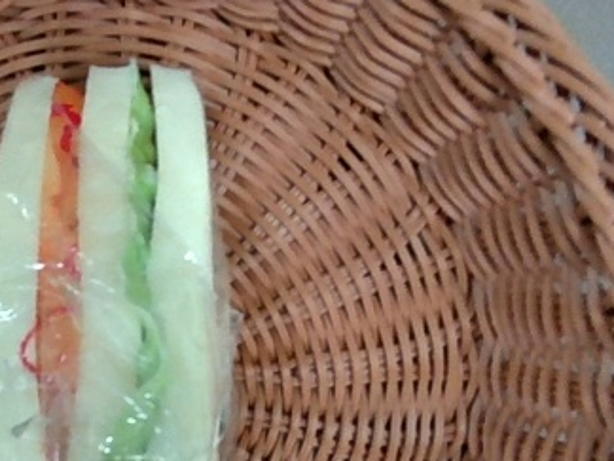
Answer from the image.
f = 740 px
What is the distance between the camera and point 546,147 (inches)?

6.8 inches

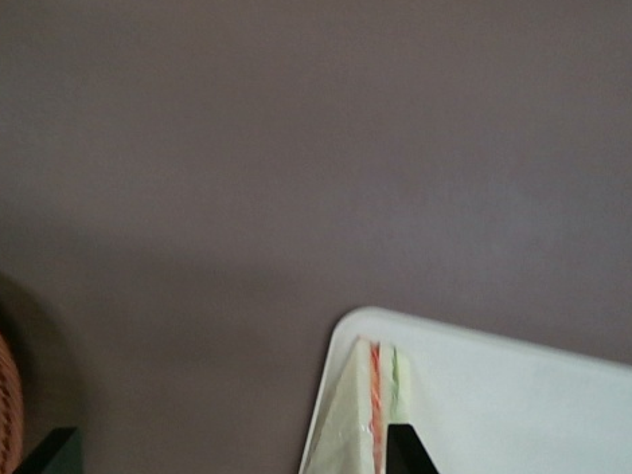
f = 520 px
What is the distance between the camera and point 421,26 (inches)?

17.6 inches

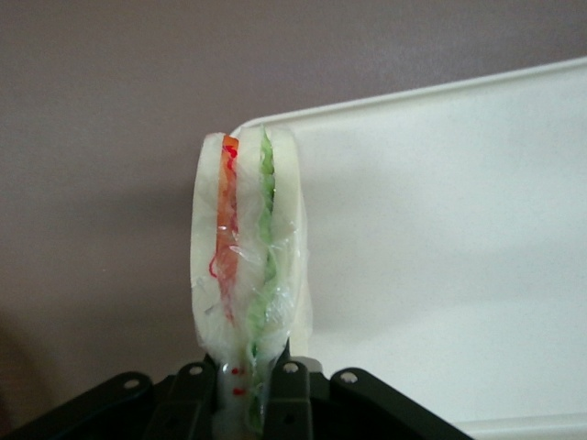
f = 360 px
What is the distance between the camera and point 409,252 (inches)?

9.5 inches

